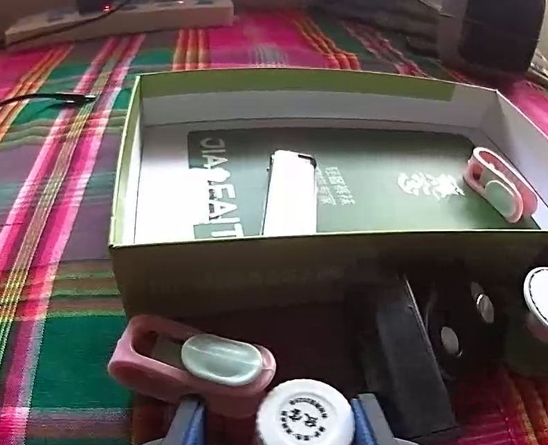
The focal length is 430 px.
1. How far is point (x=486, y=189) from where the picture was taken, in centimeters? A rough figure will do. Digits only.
22
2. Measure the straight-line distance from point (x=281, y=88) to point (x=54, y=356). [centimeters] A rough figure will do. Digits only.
19
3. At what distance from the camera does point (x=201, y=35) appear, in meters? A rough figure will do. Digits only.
0.40
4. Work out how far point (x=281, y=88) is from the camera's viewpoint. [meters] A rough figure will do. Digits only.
0.25
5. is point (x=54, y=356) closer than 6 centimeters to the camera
nope
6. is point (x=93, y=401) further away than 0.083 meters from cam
yep
